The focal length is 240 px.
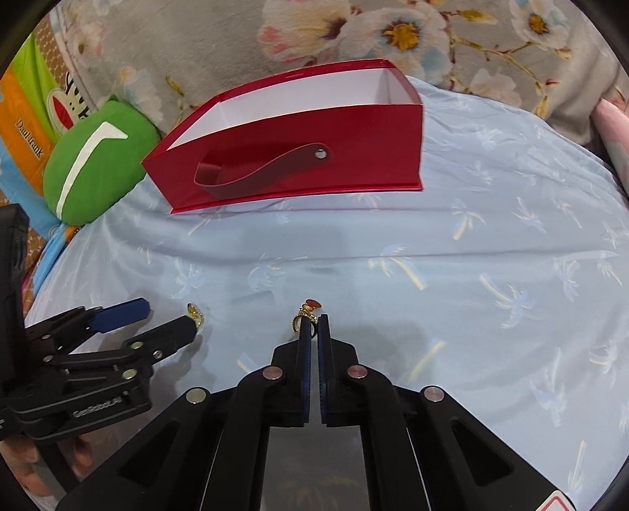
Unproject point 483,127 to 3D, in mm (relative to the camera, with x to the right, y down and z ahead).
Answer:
(267, -206, 283)

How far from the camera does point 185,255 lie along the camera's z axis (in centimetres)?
22.4

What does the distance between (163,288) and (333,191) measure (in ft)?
0.644

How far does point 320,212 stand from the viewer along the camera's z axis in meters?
0.229

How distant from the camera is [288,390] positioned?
0.072m

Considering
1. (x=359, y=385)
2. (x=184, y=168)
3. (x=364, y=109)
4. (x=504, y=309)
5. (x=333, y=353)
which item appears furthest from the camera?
(x=184, y=168)

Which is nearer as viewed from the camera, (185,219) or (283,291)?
(283,291)

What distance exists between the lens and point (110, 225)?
34.1cm

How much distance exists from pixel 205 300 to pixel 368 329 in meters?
0.128

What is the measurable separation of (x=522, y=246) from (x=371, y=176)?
6.42 inches

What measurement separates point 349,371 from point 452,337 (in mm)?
92

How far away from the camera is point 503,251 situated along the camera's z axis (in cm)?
16.2

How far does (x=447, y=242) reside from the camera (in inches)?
7.15

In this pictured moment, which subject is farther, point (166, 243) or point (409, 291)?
point (166, 243)

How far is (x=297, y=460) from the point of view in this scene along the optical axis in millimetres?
98

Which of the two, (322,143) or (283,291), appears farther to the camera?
(322,143)

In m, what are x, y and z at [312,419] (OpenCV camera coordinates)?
(-0.001, 0.090, 0.114)

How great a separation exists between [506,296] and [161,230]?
0.370 meters

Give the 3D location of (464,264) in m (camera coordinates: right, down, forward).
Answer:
(0.114, 0.006, 0.163)

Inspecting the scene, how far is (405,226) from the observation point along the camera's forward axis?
20.0 cm

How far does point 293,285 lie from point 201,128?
348mm

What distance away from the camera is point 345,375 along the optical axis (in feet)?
0.249

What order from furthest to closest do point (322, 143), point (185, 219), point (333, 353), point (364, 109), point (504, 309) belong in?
point (185, 219) → point (322, 143) → point (364, 109) → point (504, 309) → point (333, 353)
